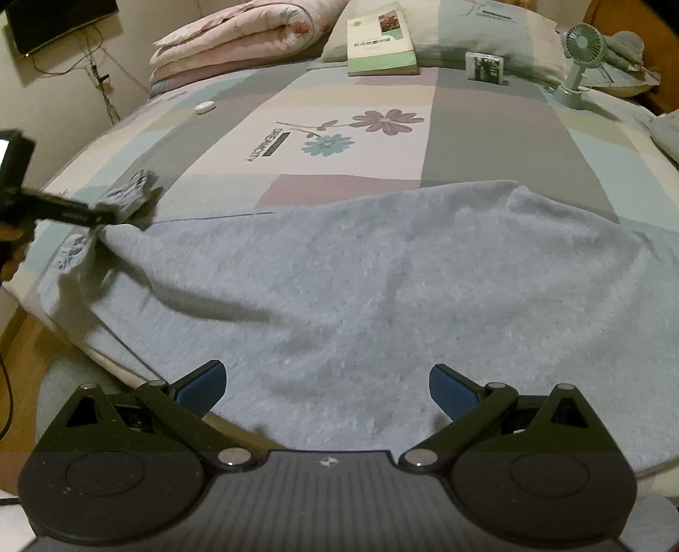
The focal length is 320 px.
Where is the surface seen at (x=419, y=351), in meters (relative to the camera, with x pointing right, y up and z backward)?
(0.058, -0.038, -0.198)

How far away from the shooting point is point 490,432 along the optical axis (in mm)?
68

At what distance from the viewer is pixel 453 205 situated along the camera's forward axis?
266 mm

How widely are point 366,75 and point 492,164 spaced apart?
0.469m

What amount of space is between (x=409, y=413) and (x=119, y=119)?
2127mm

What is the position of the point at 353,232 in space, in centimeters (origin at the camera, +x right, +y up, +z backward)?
(2.1, 5.3, -27.1)

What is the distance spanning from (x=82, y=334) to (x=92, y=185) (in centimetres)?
50.3

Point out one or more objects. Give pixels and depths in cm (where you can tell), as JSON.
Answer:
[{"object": "patchwork bedsheet", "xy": [501, 140], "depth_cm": 35.3}, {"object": "book", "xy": [379, 43], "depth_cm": 59.2}, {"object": "folded pink quilt", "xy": [238, 38], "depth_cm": 81.5}, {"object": "light blue garment", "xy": [361, 289], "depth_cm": 23.6}, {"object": "small fan", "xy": [582, 59]}]

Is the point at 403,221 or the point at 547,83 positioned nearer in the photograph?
the point at 403,221

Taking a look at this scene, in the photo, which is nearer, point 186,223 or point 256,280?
point 256,280

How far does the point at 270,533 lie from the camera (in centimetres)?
3.7

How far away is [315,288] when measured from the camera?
0.801 feet

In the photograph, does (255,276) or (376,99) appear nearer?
(255,276)

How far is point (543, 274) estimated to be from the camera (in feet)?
0.692

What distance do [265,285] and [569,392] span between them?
225mm

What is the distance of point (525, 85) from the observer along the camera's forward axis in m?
0.491

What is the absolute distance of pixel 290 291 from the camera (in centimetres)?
24.7

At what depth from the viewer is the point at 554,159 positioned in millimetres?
315
